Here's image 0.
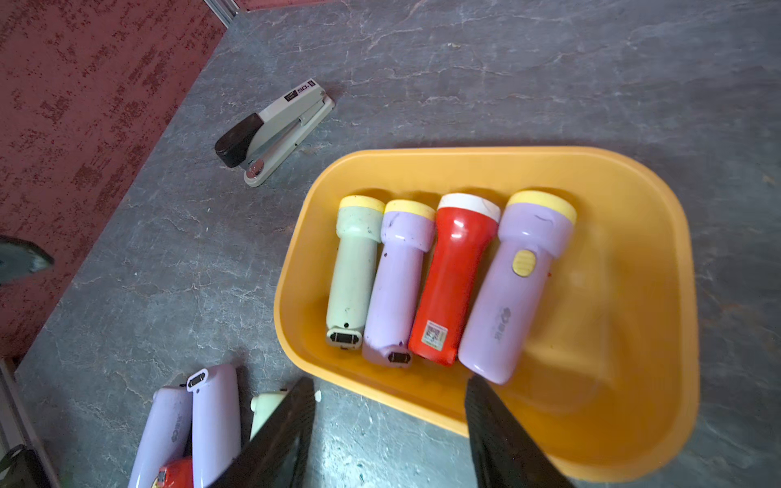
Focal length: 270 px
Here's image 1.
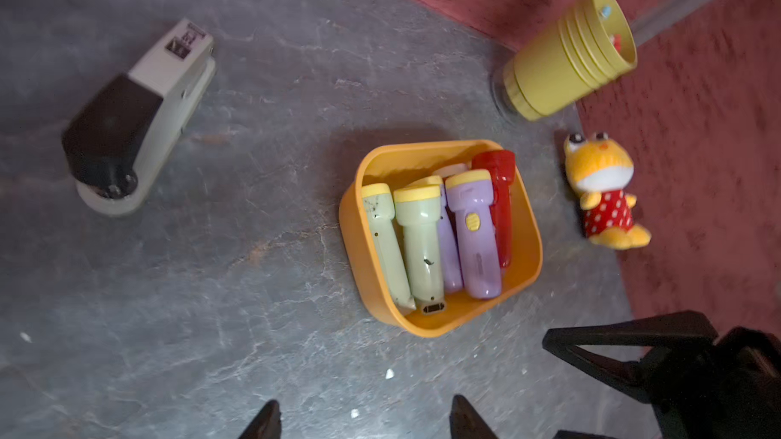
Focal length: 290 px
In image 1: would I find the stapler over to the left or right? left
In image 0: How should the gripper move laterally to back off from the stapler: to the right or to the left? right
